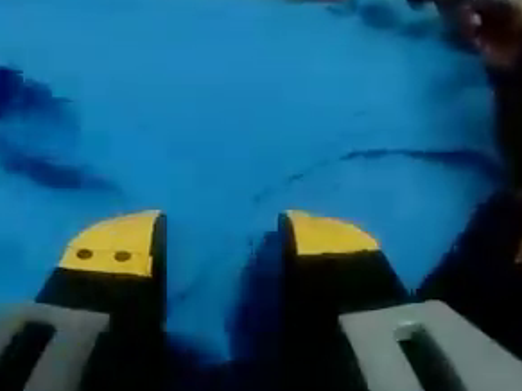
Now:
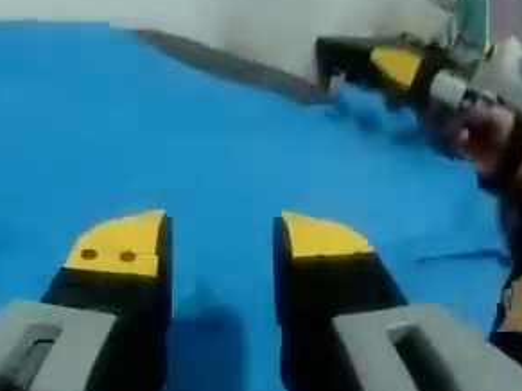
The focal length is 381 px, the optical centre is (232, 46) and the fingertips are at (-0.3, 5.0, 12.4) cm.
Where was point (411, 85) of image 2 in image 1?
out of view
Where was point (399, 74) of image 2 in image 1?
out of view
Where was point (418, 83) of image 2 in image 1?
out of view
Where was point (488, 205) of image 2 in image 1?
[489, 99]
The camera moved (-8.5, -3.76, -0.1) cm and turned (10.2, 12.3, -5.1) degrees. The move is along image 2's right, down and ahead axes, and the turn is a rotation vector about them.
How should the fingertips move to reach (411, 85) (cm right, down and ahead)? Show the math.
In image 1: out of view, so can't triangulate
Depth by eye ~ 32.7 cm
Right of the camera ~ 16.8 cm
Down from the camera ~ 3.6 cm
From the fingertips = (right, down, depth) - fingertips = (16.8, 3.6, 32.7) - (-0.3, 5.0, 12.4) = (17.1, -1.4, 20.3) cm
Between the fingers? no
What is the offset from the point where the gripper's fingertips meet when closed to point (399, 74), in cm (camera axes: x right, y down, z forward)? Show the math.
In image 1: out of view, so can't triangulate
Depth by eye ~ 33.5 cm
Right of the camera ~ 15.8 cm
Down from the camera ~ 2.6 cm
From the fingertips = (right, down, depth) - fingertips = (15.8, 2.6, 33.5) - (-0.3, 5.0, 12.4) = (16.1, -2.4, 21.1) cm
Between the fingers? no
